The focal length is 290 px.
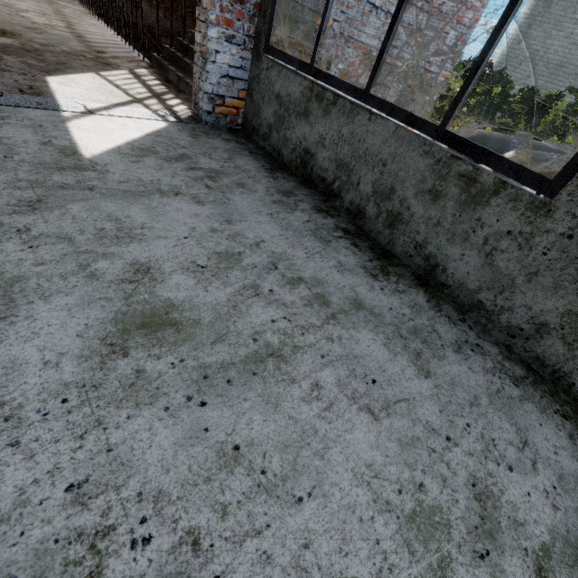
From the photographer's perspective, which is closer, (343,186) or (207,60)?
(343,186)

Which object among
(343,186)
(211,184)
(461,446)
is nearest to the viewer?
(461,446)

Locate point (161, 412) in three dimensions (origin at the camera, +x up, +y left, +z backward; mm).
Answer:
(-444, 460, -1041)

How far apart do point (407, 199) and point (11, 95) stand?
3.50 metres

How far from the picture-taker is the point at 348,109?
7.86ft

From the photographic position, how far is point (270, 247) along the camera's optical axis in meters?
1.96

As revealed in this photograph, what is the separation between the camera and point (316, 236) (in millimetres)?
2244

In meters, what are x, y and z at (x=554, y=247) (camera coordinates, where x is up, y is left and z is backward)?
(0.23, -1.47, -1.59)

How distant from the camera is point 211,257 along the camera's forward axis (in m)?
1.72

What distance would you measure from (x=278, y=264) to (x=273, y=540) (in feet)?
4.42

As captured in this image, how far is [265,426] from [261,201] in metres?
1.81

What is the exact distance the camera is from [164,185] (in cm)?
217

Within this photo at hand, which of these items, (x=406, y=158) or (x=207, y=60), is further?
(x=207, y=60)

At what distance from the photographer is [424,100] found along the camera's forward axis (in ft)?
17.4

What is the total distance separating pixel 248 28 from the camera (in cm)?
299

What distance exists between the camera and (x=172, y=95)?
3.85 meters

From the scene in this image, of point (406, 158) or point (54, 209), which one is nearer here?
point (54, 209)

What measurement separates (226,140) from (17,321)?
9.07 ft

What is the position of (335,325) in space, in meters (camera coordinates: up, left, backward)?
(-0.20, -0.26, -1.60)

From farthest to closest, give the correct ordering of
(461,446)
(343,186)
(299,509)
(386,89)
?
(386,89), (343,186), (461,446), (299,509)

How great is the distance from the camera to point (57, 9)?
5996 mm

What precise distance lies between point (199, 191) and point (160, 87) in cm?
287

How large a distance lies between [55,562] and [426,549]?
1.09 meters
